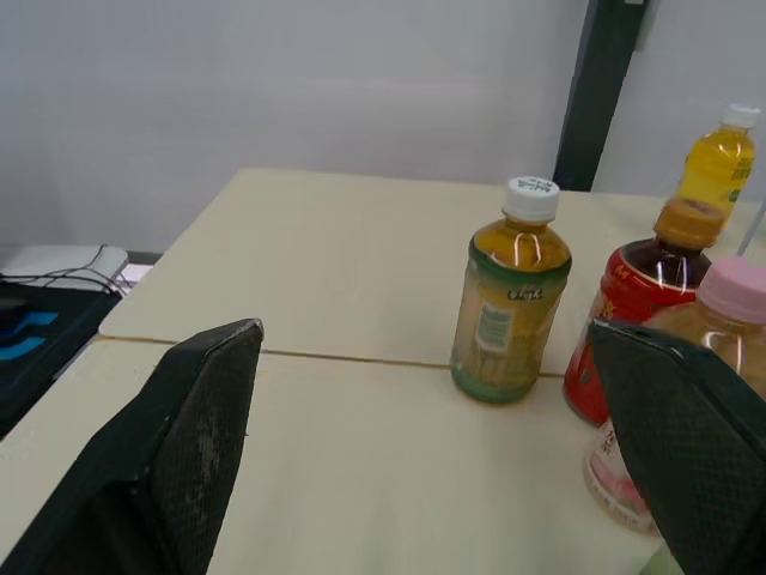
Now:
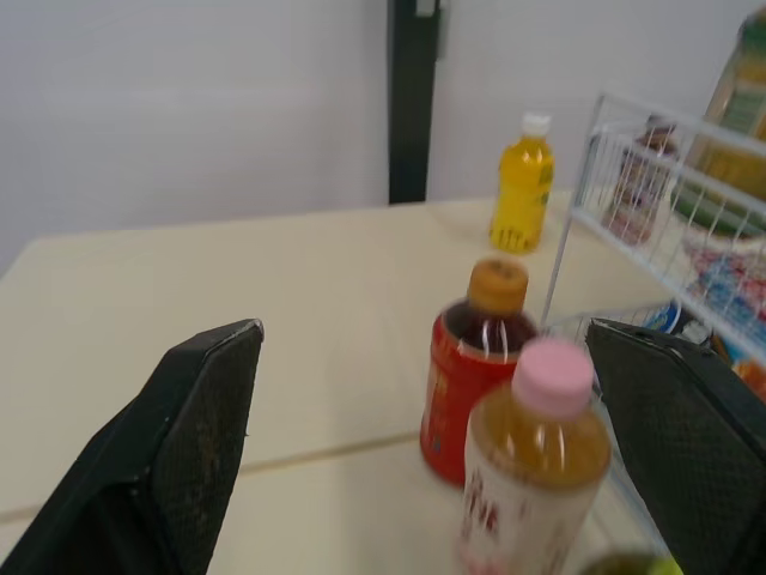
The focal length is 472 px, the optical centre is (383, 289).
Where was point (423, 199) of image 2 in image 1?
[588, 190]
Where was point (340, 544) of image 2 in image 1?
[477, 437]
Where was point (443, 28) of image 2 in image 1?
[648, 17]
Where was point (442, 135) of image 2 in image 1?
[621, 131]
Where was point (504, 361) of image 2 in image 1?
[681, 293]
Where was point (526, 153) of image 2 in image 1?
[720, 145]
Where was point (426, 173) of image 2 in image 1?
[596, 167]
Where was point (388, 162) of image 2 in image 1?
[558, 150]
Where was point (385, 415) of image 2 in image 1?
hidden
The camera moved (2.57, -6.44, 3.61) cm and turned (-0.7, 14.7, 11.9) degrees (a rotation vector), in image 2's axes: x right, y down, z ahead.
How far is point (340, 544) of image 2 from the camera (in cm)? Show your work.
Same point in image 1: (477, 437)
Lens distortion: small
Without the rotation = (477, 437) rotated by (0.7, -14.7, -11.9) degrees = (382, 418)
Parallax in y = 418 − 544 = -126 px
Pixels from centre = 418 − 289 = 129 px
Depth = (focal length × move down − pixels from centre × move ahead) / parallax = (472 × (-6.44) − 129 × 3.61) / (-126) = (-3039.68 − 465.69) / (-126) = -3505.37 / (-126) = 27.8 cm
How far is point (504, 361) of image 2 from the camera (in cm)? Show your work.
Same point in image 1: (681, 293)
Lens distortion: small
Without the rotation = (681, 293) rotated by (0.7, -14.7, -11.9) degrees = (528, 244)
Parallax in y = 244 − 361 = -117 px
Pixels from centre = 244 − 289 = -45 px
Depth = (focal length × move down − pixels from centre × move ahead) / parallax = (472 × (-6.44) − (-45) × 3.61) / (-117) = (-3039.68 − (-162.45)) / (-117) = -2877.23 / (-117) = 24.6 cm
